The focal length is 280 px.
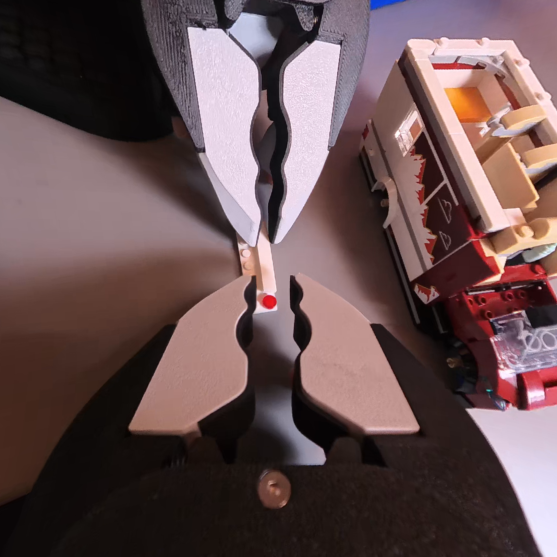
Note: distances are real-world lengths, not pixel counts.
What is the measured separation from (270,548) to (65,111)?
0.248 metres

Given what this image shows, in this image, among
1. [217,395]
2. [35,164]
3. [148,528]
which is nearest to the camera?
[148,528]

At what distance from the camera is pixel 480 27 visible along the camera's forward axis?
0.293m

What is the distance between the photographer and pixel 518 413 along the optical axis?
15.0 centimetres

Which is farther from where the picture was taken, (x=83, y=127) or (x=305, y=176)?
(x=83, y=127)

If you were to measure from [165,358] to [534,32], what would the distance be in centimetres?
45.4

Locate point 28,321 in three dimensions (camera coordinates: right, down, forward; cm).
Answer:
(-13.0, 2.3, 14.0)

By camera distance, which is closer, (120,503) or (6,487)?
(120,503)

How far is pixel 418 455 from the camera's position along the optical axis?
0.056 meters

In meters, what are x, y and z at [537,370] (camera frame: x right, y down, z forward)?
(0.113, 0.041, 0.120)

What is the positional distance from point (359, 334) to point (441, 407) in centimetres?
3.0

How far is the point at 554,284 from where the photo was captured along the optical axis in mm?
186

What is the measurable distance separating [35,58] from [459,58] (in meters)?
0.254

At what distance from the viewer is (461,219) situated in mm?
124

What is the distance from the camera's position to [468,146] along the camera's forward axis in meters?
0.127

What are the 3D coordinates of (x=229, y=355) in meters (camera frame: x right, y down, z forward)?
(-0.015, 0.024, 0.081)

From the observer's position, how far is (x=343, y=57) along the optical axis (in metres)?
0.130

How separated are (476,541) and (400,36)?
35.9cm

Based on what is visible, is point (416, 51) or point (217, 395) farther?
point (416, 51)

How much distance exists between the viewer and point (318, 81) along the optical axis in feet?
0.427

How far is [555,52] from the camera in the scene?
0.291m

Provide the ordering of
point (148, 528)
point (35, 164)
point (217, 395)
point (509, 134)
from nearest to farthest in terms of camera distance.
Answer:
point (148, 528), point (217, 395), point (509, 134), point (35, 164)

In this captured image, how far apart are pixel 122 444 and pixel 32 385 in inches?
4.45
